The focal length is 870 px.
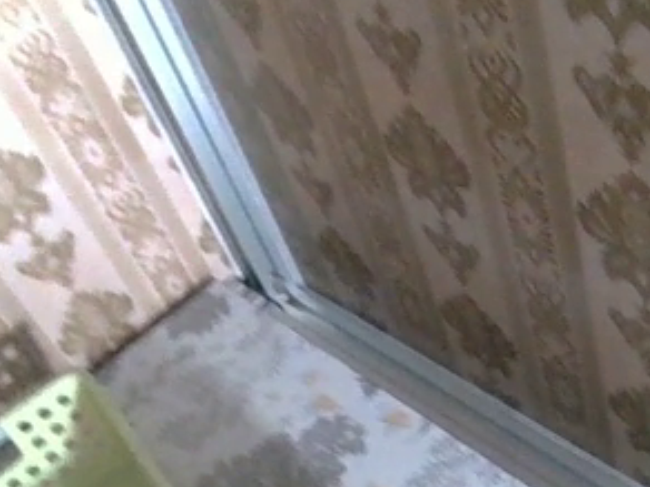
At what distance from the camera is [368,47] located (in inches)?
18.18

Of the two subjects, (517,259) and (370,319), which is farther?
(370,319)

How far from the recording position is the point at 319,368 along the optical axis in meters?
0.614

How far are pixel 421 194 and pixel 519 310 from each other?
0.088 meters

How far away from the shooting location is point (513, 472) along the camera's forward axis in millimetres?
494

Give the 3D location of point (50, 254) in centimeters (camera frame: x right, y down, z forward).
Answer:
(-20.5, 1.0, 66.5)

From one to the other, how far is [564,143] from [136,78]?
1.237 ft

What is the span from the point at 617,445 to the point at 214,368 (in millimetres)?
300

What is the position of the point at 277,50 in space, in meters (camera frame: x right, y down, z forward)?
(-0.028, -0.115, 0.541)

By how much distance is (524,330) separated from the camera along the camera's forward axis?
1.666 ft

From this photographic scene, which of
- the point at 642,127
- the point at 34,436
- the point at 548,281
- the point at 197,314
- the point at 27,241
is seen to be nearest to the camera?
the point at 642,127

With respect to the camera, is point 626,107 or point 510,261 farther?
point 510,261

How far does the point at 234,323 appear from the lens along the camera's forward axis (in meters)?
0.686

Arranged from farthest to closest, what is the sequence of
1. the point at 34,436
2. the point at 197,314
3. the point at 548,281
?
the point at 197,314 → the point at 34,436 → the point at 548,281

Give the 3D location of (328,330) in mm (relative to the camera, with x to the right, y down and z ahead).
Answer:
(3, 69, 684)

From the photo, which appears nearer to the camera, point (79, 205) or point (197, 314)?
point (79, 205)

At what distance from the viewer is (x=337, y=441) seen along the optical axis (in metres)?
0.555

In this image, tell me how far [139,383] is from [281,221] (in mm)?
172

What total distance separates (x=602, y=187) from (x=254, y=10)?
252 millimetres

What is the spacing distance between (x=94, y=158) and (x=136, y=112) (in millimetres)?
48

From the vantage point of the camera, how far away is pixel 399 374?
2.031ft

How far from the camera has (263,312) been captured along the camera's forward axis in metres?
0.684

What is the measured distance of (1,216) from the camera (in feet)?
2.087
